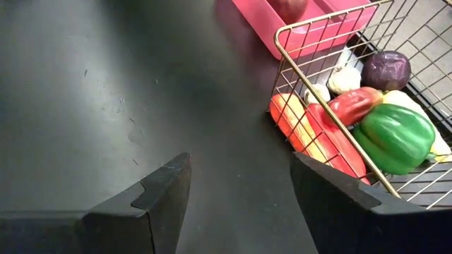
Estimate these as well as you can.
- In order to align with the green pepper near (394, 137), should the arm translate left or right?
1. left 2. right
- 2
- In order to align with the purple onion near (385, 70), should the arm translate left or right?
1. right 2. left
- 1
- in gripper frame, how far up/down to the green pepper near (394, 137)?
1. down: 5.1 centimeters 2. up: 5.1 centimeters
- 1
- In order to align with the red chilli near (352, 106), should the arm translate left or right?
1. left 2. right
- 2
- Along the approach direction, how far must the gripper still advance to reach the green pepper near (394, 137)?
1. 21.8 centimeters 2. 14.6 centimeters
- 2
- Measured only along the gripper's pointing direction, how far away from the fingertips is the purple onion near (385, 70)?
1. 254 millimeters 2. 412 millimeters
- 1
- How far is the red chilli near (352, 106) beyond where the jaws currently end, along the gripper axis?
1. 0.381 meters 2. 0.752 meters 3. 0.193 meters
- 3
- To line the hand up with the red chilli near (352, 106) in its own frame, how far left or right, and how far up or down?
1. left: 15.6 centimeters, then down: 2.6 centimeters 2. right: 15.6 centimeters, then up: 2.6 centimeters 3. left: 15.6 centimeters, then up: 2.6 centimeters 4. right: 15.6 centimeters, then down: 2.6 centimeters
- 4
